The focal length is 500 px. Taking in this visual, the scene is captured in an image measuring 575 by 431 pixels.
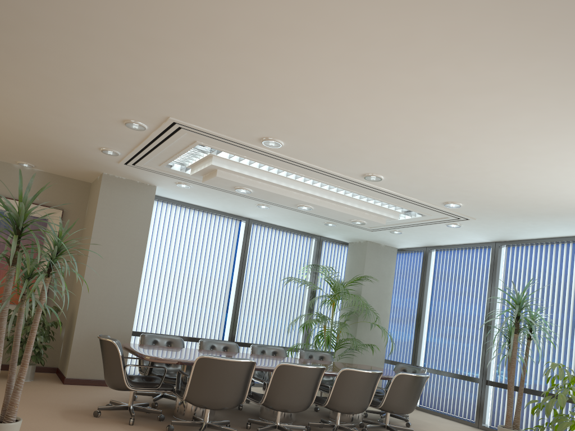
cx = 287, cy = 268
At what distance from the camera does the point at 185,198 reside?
8146mm

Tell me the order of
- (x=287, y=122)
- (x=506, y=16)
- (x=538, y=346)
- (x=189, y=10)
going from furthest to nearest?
(x=538, y=346)
(x=287, y=122)
(x=189, y=10)
(x=506, y=16)

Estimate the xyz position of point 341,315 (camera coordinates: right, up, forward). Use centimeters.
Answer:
(109, -96, 1002)

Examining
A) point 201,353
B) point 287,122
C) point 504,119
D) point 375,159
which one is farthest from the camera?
point 201,353

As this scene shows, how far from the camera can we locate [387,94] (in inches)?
143

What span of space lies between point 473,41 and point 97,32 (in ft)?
7.90

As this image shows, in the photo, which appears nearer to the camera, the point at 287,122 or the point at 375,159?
the point at 287,122

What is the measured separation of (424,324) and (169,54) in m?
7.25

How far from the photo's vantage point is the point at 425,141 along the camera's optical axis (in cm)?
441

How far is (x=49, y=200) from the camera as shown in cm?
764

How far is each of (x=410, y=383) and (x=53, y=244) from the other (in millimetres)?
4486

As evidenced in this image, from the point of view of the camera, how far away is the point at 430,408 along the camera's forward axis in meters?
8.96

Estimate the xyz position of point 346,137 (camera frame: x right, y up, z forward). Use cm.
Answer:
(55, 121, 458)

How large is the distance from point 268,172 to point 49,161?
10.8 ft

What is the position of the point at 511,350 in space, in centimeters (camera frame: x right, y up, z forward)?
(303, -111, 668)

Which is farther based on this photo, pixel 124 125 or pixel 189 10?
pixel 124 125

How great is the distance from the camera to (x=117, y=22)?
10.4ft

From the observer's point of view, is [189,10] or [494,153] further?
[494,153]

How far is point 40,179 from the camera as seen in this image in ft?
24.9

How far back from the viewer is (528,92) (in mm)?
3341

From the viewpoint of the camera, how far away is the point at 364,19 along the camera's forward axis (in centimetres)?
280

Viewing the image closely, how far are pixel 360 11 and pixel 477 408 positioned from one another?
6.92m

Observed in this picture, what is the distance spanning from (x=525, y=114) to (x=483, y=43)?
40.2 inches
